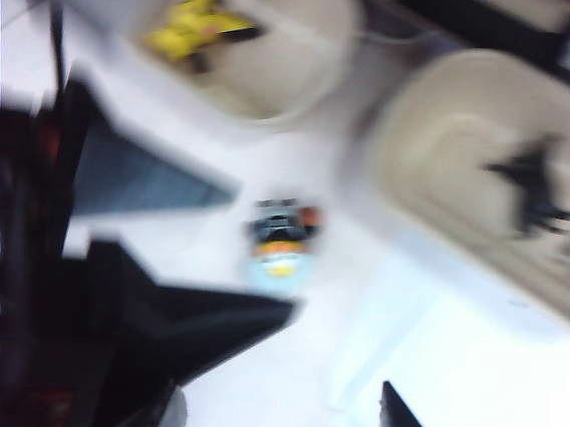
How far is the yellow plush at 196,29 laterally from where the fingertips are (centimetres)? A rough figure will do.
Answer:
With respect to the gripper tips, the lateral displacement of the yellow plush at 196,29 is 10 cm to the left.
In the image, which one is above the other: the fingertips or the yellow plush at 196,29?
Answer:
The yellow plush at 196,29 appears above the fingertips in the image.
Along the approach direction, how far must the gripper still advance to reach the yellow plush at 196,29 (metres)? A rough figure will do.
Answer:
The axial distance from the jaws to the yellow plush at 196,29 is 0.31 m.
